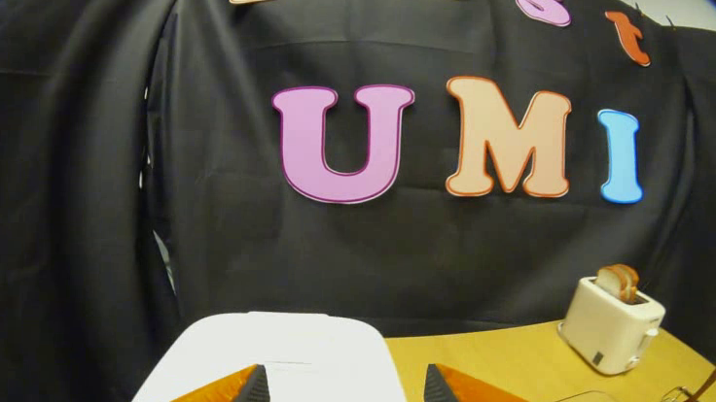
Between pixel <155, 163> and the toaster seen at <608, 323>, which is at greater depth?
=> pixel <155, 163>
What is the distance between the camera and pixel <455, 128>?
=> approx. 610 millimeters
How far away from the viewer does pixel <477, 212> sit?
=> approx. 637 millimeters
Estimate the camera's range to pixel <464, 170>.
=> approx. 619 millimeters
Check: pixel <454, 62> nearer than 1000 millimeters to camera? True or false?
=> true
